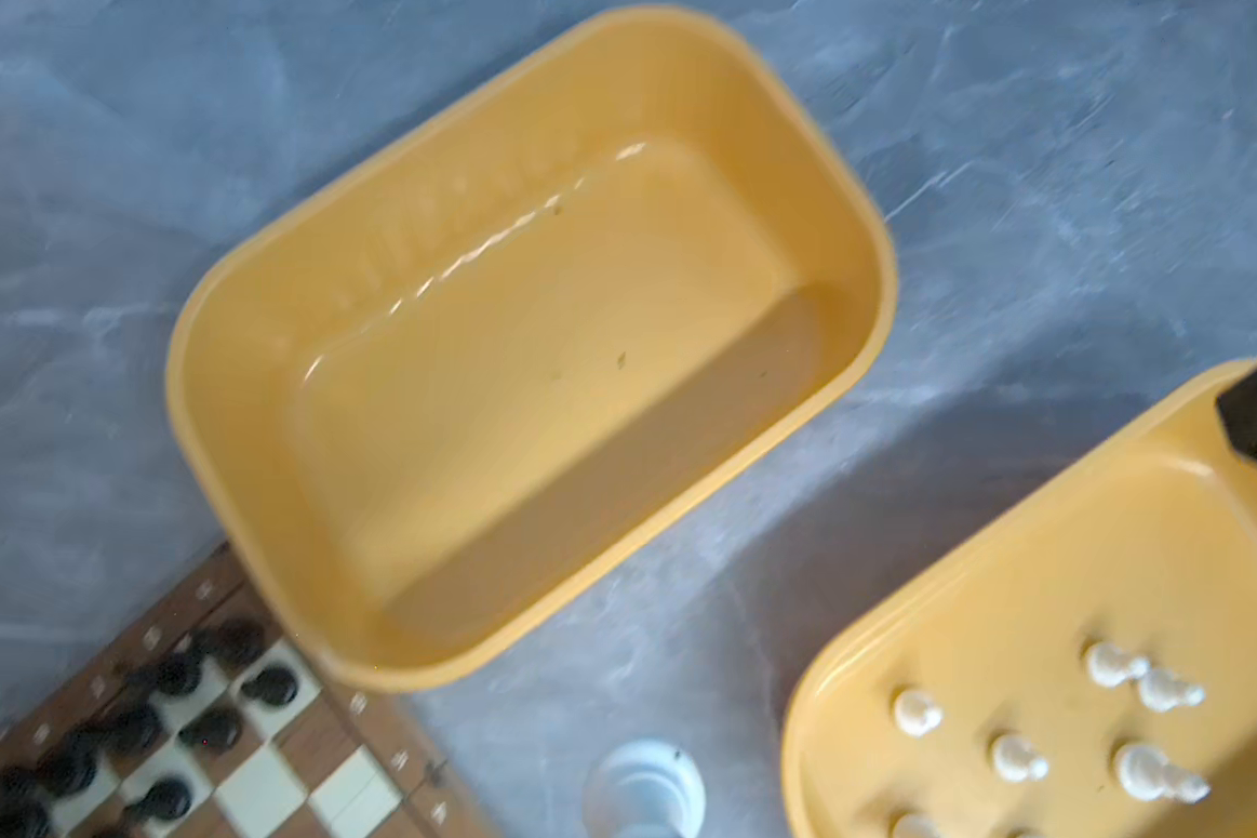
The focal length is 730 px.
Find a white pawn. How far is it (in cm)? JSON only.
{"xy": [1148, 773], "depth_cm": 27.9}
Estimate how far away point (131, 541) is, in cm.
30.8
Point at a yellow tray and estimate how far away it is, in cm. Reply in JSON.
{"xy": [485, 362], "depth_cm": 31.7}
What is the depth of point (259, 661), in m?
0.28
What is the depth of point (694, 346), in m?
0.32
